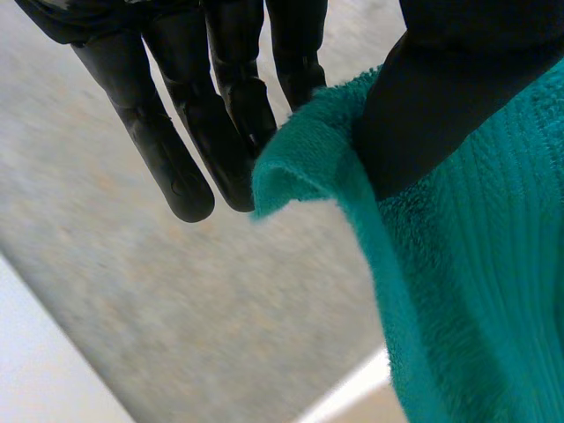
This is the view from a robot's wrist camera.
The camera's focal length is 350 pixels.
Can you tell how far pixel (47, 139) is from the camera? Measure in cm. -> approximately 64 centimeters
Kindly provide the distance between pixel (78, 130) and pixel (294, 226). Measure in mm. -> approximately 448 millimeters
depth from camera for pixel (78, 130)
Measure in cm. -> approximately 65 centimeters
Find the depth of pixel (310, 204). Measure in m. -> approximately 0.69 meters
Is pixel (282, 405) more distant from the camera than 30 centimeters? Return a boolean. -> true
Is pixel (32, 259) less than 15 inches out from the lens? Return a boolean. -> false
